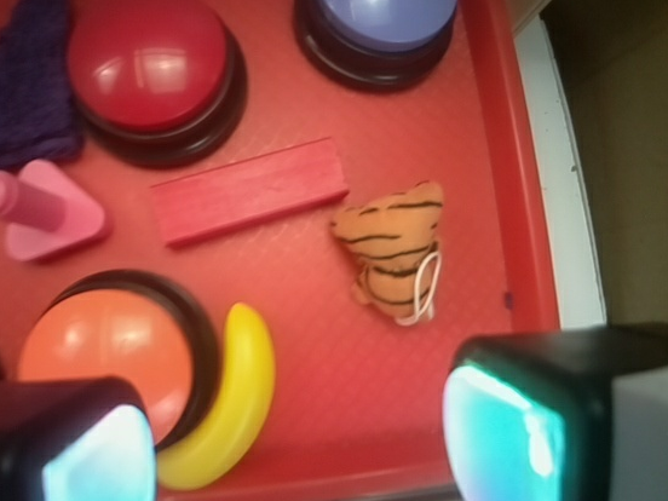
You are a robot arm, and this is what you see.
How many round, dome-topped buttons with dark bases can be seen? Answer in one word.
Three
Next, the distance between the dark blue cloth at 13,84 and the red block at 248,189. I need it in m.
About 0.127 metres
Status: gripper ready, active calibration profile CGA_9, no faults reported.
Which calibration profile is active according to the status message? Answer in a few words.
Profile CGA_9
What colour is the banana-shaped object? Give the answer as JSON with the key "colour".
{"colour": "yellow"}
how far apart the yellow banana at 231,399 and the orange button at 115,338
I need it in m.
About 0.055 metres
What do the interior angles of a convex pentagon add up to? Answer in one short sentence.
They add up to 540 degrees.
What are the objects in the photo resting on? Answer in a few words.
A red plastic tray
